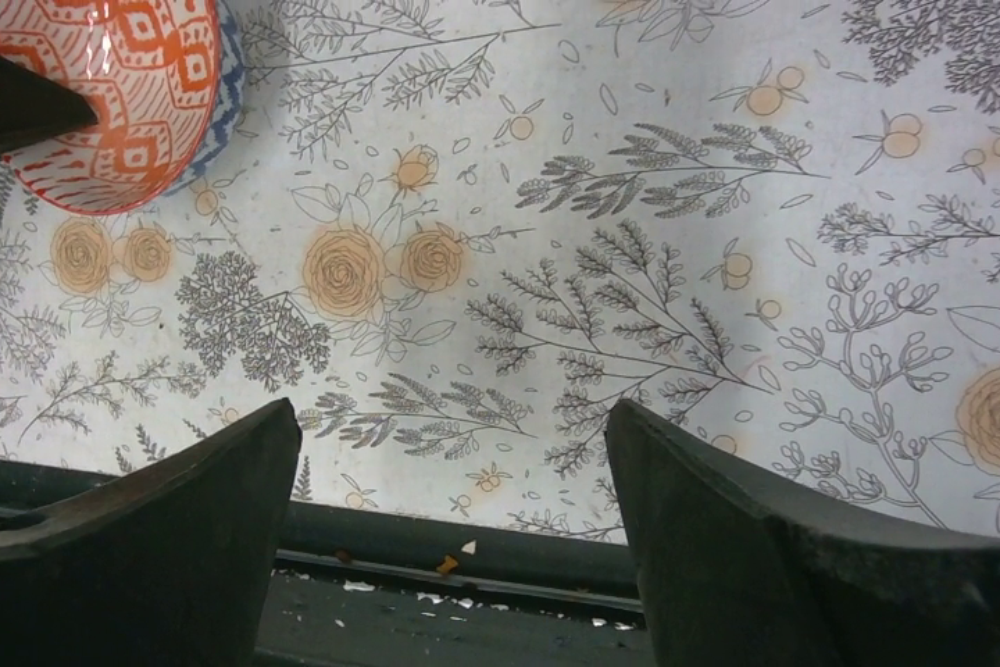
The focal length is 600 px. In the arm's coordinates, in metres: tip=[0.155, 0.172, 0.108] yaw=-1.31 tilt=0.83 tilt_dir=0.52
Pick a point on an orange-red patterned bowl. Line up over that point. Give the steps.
Orange-red patterned bowl: pixel (127, 49)
Going straight down, the gripper lands at: (524, 365)
Gap right in the picture ~ -0.176 m
Gap up in the picture ~ 0.141 m
Picture right, in the arm's axes = (cos(yaw), sin(yaw)) = (cos(-1.31), sin(-1.31)) = (0.258, -0.966)
Picture up, in the arm's axes = (-sin(yaw), cos(yaw)) = (0.966, 0.258)
Move = gap right * picture right + gap up * picture up = -0.176 * (0.258, -0.966) + 0.141 * (0.966, 0.258) = (0.091, 0.206) m
New position = tip + move = (0.155, 0.172) + (0.091, 0.206) = (0.246, 0.378) m
Distance to move = sqrt(0.091**2 + 0.206**2) = 0.225 m
Lined up before the move (within 0.02 m)? 0.225 >= 0.02, so no
